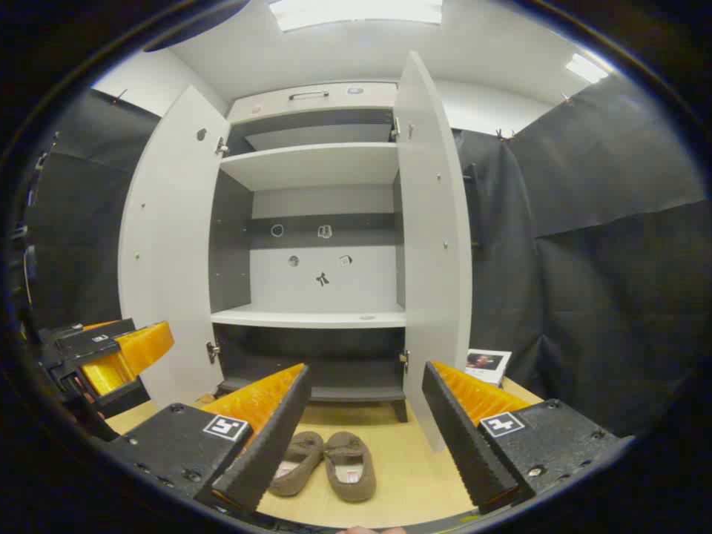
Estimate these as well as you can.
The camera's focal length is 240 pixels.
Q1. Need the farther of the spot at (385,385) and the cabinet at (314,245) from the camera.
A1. The cabinet at (314,245)

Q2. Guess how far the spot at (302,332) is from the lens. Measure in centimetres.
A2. 72.4 centimetres

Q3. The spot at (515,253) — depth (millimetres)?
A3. 960 millimetres

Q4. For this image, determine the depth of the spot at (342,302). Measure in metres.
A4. 0.739 metres

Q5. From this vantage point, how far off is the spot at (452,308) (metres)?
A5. 0.237 metres

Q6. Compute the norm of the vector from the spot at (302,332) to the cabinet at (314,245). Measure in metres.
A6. 0.322 metres

